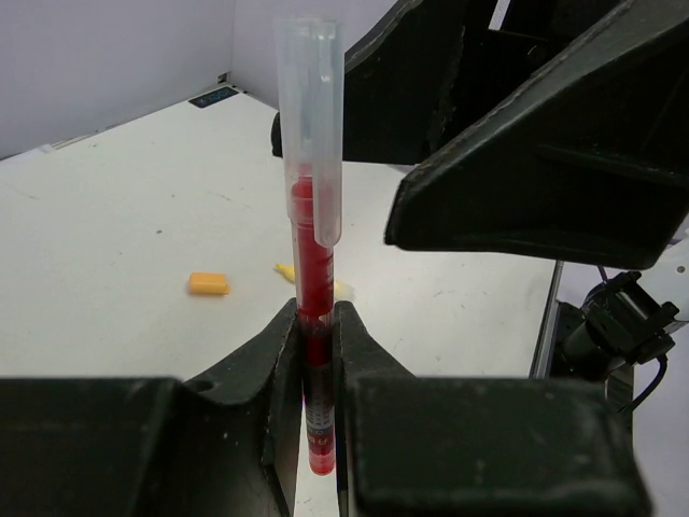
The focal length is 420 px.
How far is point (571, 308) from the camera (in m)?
0.597
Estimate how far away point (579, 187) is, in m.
0.096
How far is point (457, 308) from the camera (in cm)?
56.0
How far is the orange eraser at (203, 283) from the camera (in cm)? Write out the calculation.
True span ≈ 4.2 cm
Edge pixels: (188, 283), (227, 283)
Apparent span = 227 − 188 = 39 px
Distance = focal length × true span / apparent span = 420 × 4.2 / 39 = 45.2 cm
